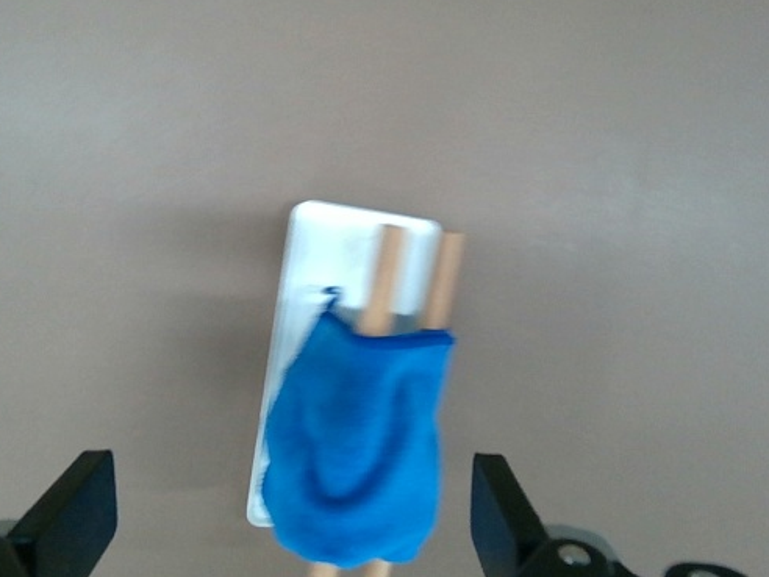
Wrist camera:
Looking down the gripper's axis, the fingertips are behind the towel near (352,477) by 14.6 centimetres.
